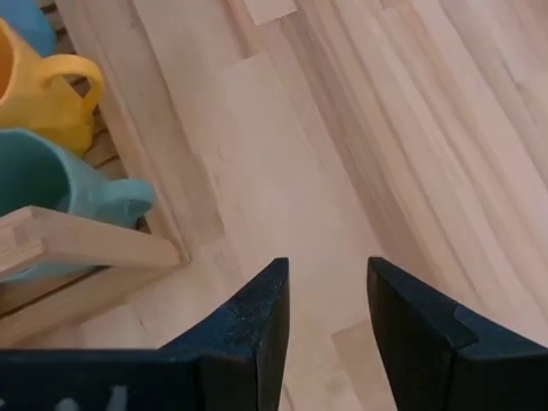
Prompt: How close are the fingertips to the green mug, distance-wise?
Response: 23.1 centimeters.

